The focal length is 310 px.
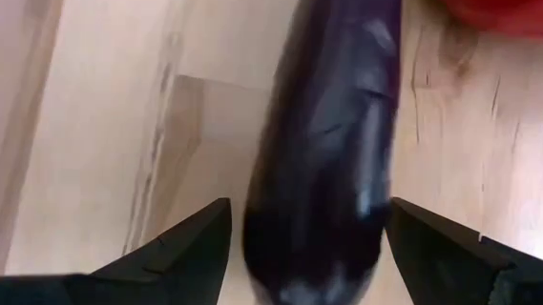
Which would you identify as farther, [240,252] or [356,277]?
[240,252]

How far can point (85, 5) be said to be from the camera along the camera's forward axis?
12.1 centimetres

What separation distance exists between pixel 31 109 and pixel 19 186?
0.094ft

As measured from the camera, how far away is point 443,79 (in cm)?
12.8

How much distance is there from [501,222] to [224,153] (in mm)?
120

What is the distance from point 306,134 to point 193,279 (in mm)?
54

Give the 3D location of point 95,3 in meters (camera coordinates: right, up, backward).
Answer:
(-0.067, 0.057, -0.121)

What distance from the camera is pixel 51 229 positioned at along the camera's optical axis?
0.12 metres

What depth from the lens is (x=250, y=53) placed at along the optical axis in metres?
0.12

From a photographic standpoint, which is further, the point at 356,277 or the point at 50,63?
the point at 50,63

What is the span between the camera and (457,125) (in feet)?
0.42

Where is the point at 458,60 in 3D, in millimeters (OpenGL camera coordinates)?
(80, 39, -129)

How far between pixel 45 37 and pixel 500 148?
0.19 metres

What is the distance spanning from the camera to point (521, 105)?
0.13 metres

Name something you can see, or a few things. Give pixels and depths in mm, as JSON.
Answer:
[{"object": "eggplant", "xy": [323, 168], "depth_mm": 98}]

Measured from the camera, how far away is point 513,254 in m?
0.06

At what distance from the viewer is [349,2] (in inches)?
4.08

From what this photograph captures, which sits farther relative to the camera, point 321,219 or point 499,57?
point 499,57
